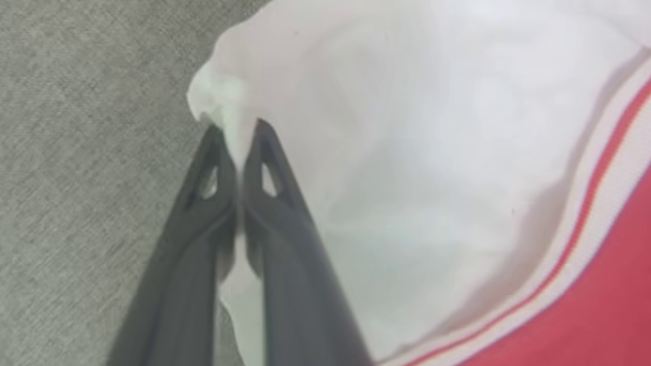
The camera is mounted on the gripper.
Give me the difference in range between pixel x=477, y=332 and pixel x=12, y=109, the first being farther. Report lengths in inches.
Looks like 0.9 inches.
